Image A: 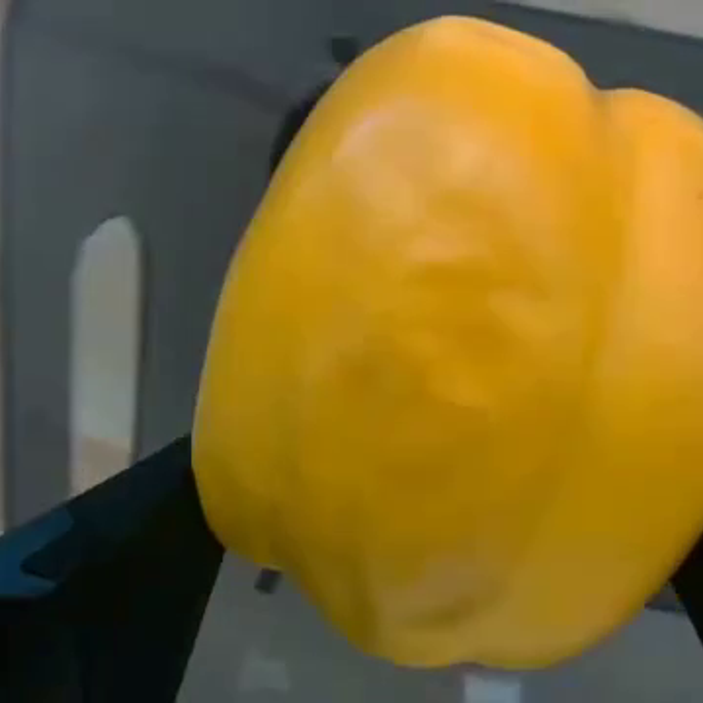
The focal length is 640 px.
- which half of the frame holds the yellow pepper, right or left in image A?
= right
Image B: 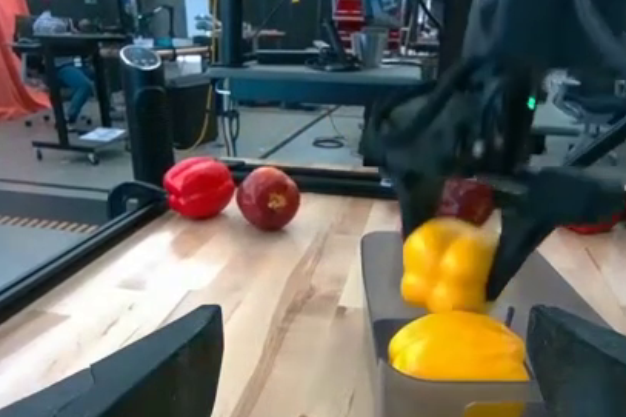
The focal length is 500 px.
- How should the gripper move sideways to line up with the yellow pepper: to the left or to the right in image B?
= right
